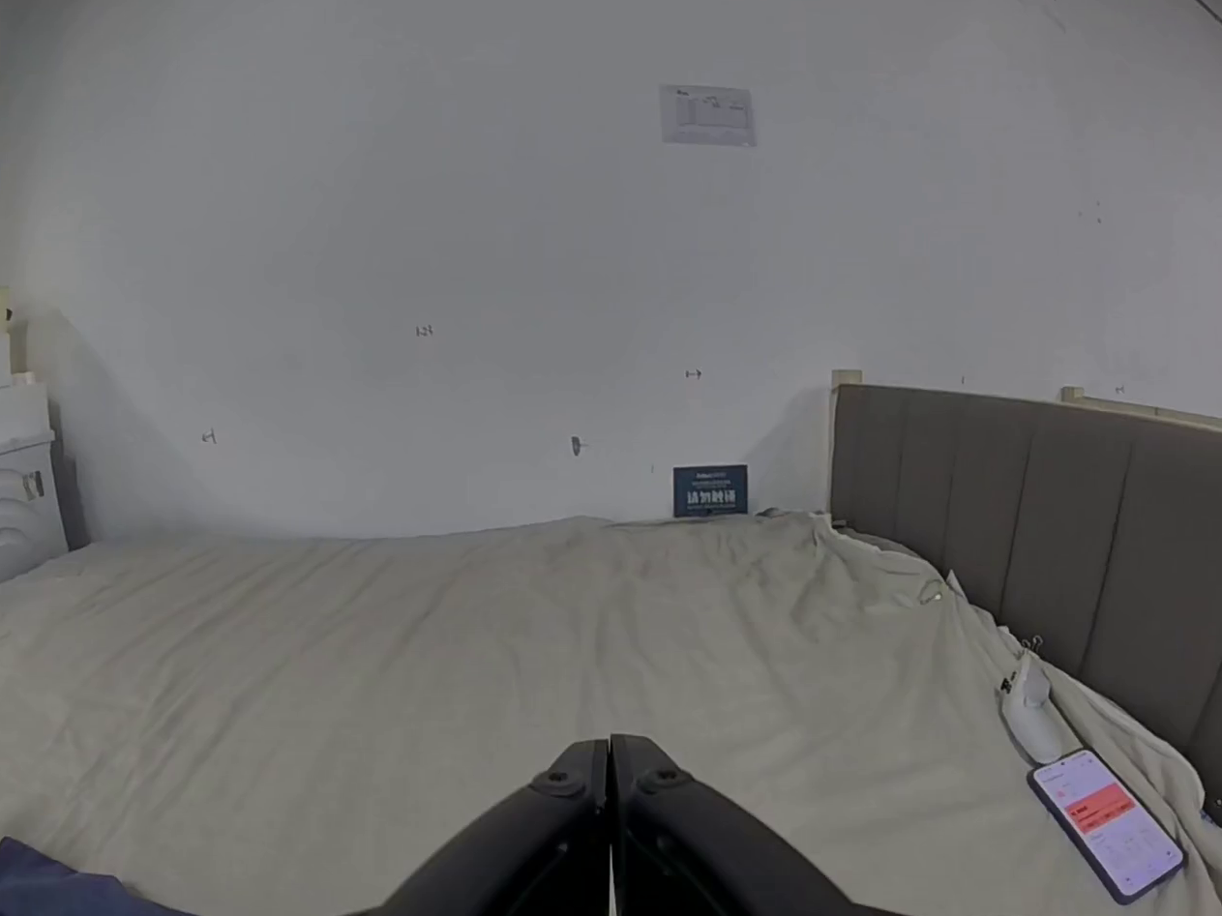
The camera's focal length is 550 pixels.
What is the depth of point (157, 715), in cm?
45.4
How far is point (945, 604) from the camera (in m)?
0.648
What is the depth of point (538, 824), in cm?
7.3
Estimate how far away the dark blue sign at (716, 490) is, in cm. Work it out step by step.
Physical span ≈ 17.4 cm
Opposite edges: (673, 492), (746, 489)
Apparent span = √((746 - 673)² + (492 - 489)²) = 73 px
Depth = focal length × physical span / apparent span = 550 × 17.4 / 73 = 131.1 cm
